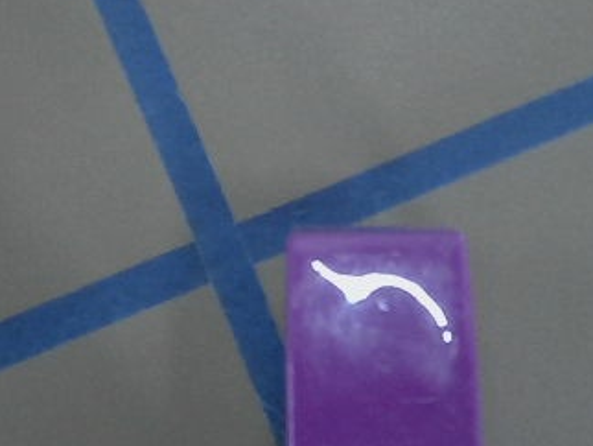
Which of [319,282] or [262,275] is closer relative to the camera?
[319,282]

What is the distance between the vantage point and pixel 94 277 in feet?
0.631

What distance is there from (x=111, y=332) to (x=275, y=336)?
3.6 centimetres

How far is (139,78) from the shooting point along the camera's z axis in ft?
0.640

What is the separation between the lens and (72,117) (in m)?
0.195

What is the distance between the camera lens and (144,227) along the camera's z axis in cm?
19.3

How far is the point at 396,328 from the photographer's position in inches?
5.81

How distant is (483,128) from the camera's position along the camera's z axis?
19.0 cm

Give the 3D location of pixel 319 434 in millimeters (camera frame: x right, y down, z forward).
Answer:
(4, 36, 147)

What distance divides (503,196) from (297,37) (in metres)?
0.059

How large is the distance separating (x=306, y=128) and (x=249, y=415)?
0.065 metres

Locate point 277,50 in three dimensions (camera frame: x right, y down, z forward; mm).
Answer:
(-4, -39, 194)

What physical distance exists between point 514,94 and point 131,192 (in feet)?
0.291

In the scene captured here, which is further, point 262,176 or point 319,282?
point 262,176

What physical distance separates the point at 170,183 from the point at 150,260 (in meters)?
0.018

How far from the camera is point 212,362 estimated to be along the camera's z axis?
190 millimetres

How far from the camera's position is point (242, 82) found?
0.636ft

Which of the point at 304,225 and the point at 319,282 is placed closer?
the point at 319,282

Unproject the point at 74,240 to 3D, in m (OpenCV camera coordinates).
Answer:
(-0.049, 0.004, 0.193)

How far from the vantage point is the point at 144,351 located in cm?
19.1

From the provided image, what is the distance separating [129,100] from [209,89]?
0.71 inches
